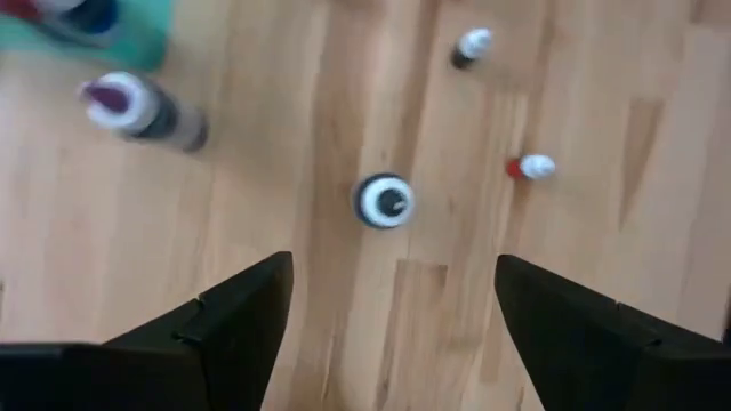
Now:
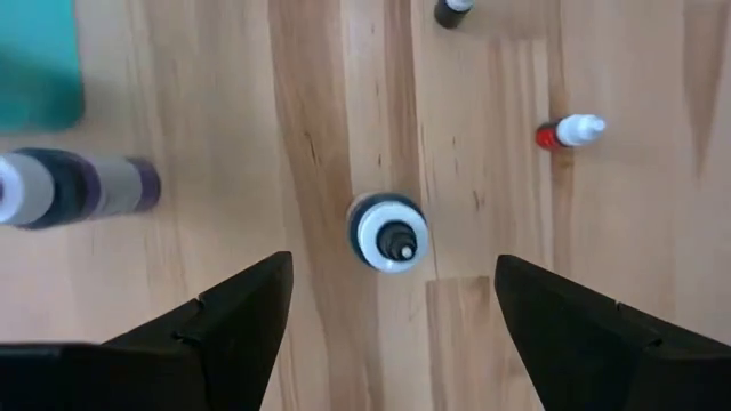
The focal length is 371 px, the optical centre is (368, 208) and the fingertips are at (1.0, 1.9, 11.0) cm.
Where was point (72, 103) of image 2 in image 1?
[157, 55]
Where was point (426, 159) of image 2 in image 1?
[419, 165]
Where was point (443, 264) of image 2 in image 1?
[415, 249]
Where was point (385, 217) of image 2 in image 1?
[388, 186]
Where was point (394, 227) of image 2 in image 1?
[392, 192]
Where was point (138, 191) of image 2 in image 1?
[196, 132]
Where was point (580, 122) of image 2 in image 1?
[539, 161]
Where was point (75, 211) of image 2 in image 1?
[161, 134]
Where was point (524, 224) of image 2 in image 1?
[484, 230]
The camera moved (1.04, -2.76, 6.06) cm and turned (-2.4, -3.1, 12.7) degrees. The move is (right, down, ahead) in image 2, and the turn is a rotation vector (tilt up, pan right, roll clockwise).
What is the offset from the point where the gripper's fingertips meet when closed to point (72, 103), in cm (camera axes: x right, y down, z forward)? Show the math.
In image 1: (157, 55)
Lens distortion: small
Without the rotation = (157, 55) rotated by (2.4, 3.1, -12.7) degrees = (150, 89)
Shift in x = 150 - 72 = 78 px
Pixels from centre = 150 - 368 = -218 px
Depth = (focal length * move right - pixels from centre * move ahead) / shift = (371 * 1.04 - (-218) * 6.06) / 78 = (385.84 - (-1321.08)) / 78 = 1706.92 / 78 = 21.9 cm
Right of the camera: about -17.7 cm
Down from the camera: about -6.3 cm
From the fingertips = (right, down, depth) - fingertips = (-17.7, -6.3, 21.9) - (1.0, 1.9, 11.0) = (-18.7, -8.2, 10.9) cm
Between the fingers? no
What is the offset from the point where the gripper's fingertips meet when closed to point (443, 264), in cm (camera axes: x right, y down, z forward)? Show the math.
In image 1: (415, 249)
Lens distortion: small
Without the rotation = (415, 249) rotated by (2.4, 3.1, -12.7) degrees = (441, 220)
Shift in y = 220 - 264 = -44 px
Pixels from centre = 220 - 208 = 12 px
Depth = (focal length * move down - pixels from centre * move ahead) / shift = (371 * (-2.76) - 12 * 6.06) / (-44) = (-1023.96 - 72.72) / (-44) = -1096.68 / (-44) = 24.9 cm
Right of the camera = (x - centre x) * depth / focal length = (443 - 368) * 24.9 / 371 = 5.0 cm
Down from the camera = (y - centre y) * depth / focal length = (264 - 208) * 24.9 / 371 = 3.8 cm
From the fingertips = (right, down, depth) - fingertips = (5.0, 3.8, 24.9) - (1.0, 1.9, 11.0) = (4.0, 1.9, 13.9) cm
Between the fingers? no
